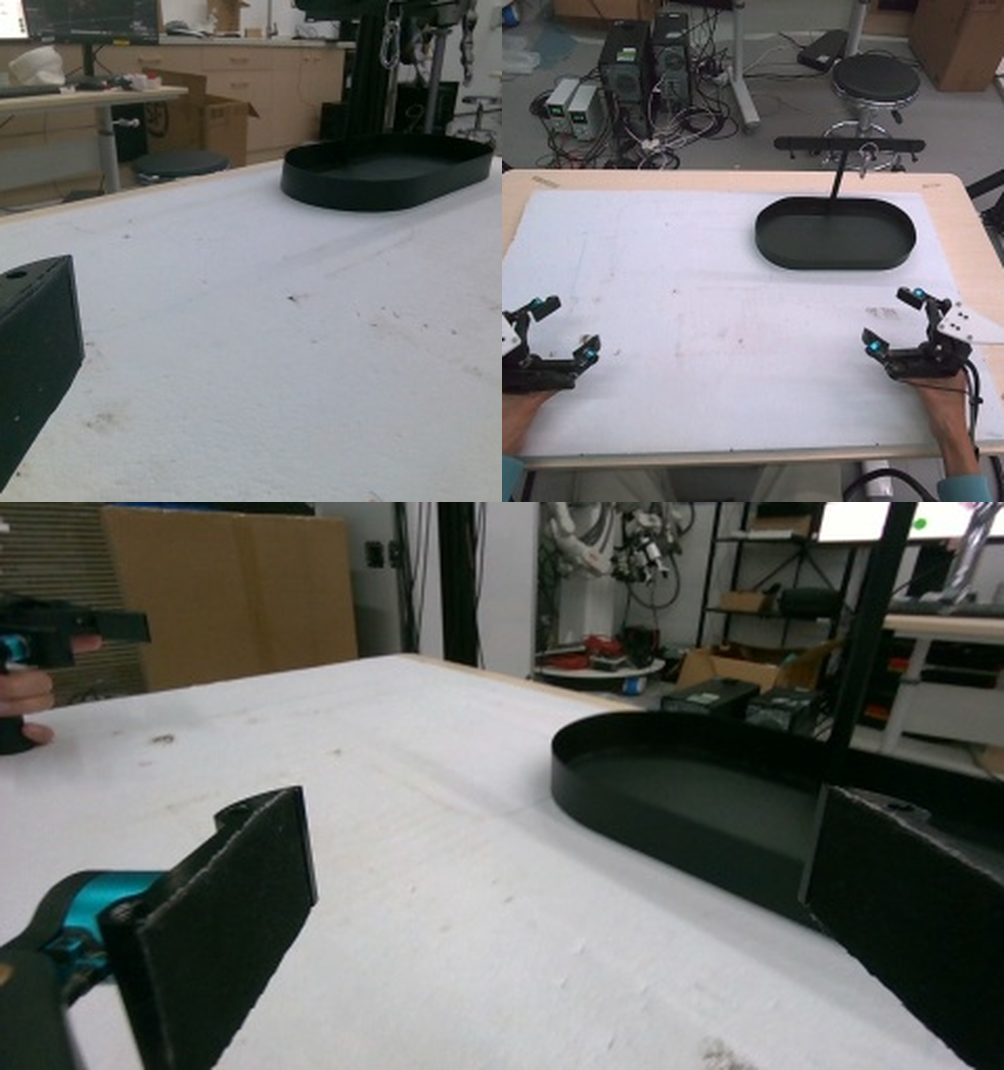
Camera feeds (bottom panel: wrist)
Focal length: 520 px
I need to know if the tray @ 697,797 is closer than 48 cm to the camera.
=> Yes.
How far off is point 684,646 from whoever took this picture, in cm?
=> About 334.6 cm from the camera.
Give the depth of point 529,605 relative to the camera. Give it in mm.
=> That's 2735 mm.
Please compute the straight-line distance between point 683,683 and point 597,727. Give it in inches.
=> The distance is about 98.2 in.
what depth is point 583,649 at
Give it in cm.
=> 308.6 cm.
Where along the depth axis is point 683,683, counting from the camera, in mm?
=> 2664 mm.
